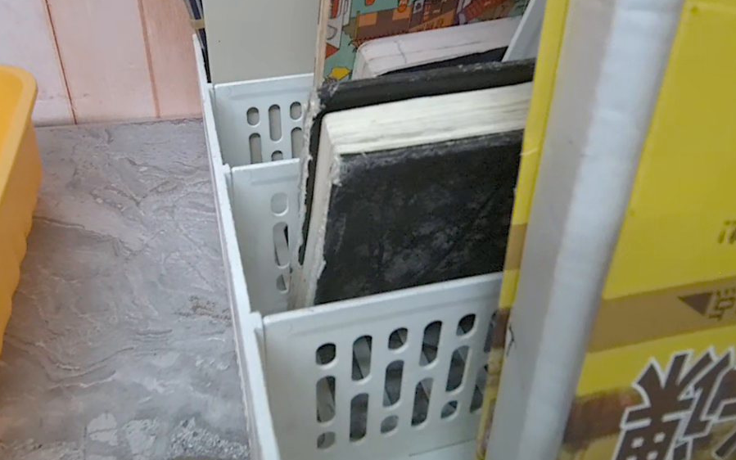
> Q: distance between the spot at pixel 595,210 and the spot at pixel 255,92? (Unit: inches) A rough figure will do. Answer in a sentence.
It comes to 8 inches.
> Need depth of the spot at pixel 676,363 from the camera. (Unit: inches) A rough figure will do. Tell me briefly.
Close to 5 inches.
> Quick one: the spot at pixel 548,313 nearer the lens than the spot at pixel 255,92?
yes
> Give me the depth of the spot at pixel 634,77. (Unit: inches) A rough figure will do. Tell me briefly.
4 inches, roughly.
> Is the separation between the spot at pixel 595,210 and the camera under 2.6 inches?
no
